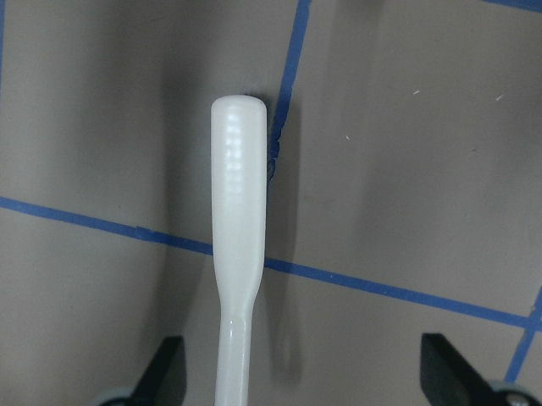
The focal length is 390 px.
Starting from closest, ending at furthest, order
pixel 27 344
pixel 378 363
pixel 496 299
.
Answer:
pixel 496 299, pixel 378 363, pixel 27 344

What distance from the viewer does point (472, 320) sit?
0.333m

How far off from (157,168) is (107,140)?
0.048 metres

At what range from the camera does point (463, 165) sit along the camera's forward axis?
1.002 ft

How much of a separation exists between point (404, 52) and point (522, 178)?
135mm

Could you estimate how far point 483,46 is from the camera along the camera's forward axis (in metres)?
0.286

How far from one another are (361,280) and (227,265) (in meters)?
0.125

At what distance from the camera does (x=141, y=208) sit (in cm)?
34.1

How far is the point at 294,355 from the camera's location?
356 mm

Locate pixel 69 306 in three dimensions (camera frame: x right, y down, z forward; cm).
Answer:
(-19.4, 10.0, 36.8)

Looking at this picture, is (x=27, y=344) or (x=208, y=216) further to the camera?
(x=27, y=344)

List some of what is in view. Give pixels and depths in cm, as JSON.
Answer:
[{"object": "brush", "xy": [237, 211], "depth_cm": 26.8}]

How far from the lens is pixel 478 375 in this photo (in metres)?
0.114

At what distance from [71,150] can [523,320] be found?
0.411m

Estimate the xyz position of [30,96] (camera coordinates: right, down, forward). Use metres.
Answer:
(-0.208, -0.088, 0.330)

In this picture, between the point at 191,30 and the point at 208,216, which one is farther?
the point at 208,216

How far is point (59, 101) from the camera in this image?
1.077ft

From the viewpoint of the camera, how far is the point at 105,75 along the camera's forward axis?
0.319 metres
